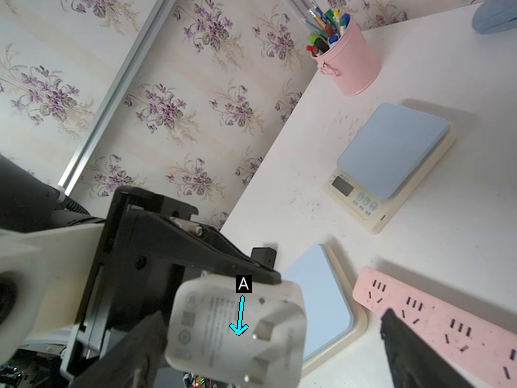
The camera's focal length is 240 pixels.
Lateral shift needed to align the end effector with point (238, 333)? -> 1.3 centimeters left
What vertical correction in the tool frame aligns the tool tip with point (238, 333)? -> 0.4 centimeters down
